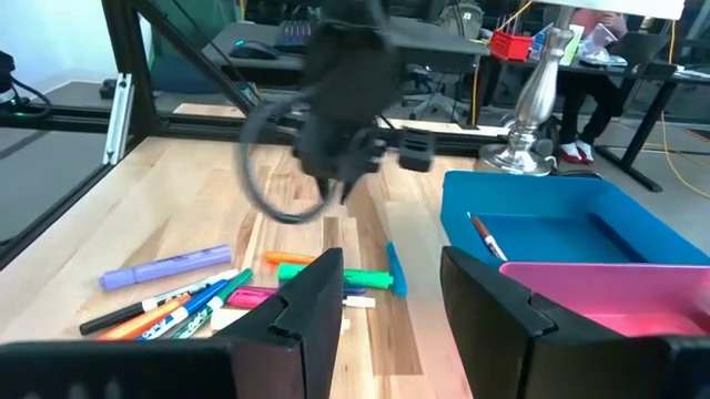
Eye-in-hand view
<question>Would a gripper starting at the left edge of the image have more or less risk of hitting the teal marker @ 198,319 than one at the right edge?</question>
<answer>more</answer>
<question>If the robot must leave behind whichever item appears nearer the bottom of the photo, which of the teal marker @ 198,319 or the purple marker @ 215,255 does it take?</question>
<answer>the purple marker</answer>
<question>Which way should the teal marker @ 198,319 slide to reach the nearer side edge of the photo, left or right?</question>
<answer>left</answer>
